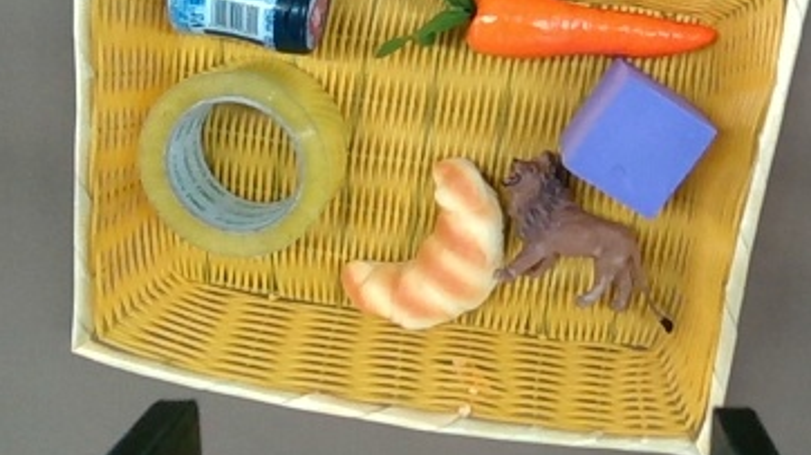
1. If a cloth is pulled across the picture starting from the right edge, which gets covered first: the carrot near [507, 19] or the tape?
the carrot
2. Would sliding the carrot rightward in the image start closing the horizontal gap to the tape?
no
